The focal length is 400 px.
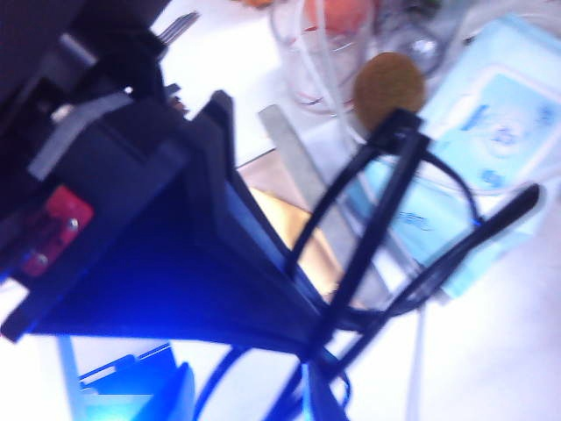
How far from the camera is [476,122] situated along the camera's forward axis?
0.996 feet

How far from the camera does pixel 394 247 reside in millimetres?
325

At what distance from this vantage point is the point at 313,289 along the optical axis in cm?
12.5

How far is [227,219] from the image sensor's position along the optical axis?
3.71 inches

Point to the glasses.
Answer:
(386, 202)

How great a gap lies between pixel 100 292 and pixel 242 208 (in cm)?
4.2

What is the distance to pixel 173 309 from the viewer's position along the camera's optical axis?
0.339 feet

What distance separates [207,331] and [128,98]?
6.3cm

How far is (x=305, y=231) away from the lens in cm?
11.7

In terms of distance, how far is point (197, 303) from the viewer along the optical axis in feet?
0.344

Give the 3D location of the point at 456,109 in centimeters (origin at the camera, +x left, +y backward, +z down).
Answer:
(-13.3, -31.1, -7.8)

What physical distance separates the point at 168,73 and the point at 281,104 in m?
0.131

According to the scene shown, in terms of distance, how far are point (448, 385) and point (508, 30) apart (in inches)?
11.22

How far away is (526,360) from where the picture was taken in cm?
28.4

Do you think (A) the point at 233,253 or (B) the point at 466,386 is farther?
(B) the point at 466,386

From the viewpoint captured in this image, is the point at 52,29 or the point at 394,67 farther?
the point at 394,67

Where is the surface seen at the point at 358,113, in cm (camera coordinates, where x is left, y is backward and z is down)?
(-5.9, -32.3, -7.7)

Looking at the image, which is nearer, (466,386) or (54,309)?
(54,309)
